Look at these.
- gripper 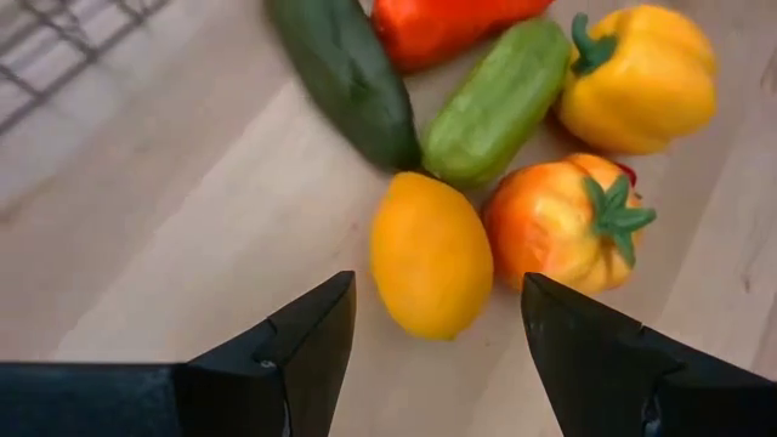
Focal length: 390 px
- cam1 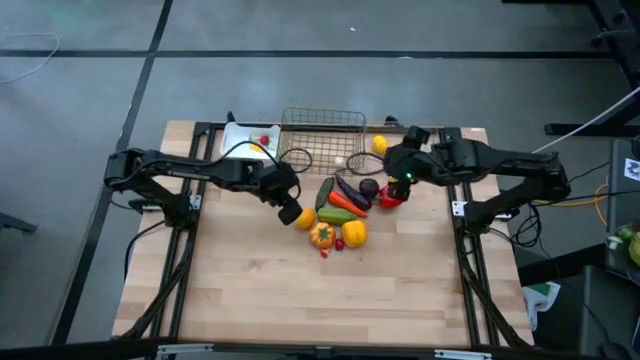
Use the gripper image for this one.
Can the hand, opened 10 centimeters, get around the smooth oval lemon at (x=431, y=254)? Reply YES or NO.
YES
